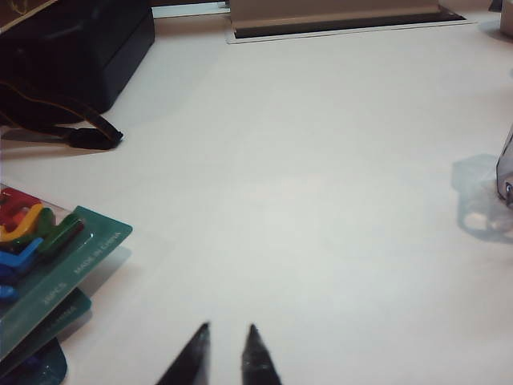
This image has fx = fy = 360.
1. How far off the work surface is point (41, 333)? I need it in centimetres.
roughly 1.6cm
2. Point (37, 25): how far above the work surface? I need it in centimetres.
roughly 9.1cm
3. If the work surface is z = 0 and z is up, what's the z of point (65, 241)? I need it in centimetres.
roughly 3.4cm
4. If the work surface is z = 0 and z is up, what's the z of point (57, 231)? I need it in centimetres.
roughly 3.9cm
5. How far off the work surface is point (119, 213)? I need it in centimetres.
roughly 0.0cm
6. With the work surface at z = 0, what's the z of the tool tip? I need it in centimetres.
roughly 10.3cm
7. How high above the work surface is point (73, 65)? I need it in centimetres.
roughly 5.9cm
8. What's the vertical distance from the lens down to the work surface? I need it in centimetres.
roughly 19.4cm
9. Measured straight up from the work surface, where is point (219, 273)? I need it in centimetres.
roughly 0.0cm
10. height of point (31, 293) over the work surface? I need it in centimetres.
roughly 3.2cm
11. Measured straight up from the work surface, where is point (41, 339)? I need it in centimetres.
roughly 1.5cm
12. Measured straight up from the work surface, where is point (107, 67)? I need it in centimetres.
roughly 4.2cm
